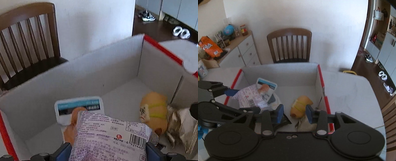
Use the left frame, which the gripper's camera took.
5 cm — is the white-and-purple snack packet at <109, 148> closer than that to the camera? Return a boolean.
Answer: False
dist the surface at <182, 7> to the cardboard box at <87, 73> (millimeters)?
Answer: 2298 mm.
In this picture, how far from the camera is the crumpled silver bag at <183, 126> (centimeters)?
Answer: 22.8 cm.
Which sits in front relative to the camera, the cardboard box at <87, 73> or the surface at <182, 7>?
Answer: The cardboard box at <87, 73>.
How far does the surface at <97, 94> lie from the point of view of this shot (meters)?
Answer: 0.319 m.
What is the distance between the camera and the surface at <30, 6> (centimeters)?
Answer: 75.9 cm.
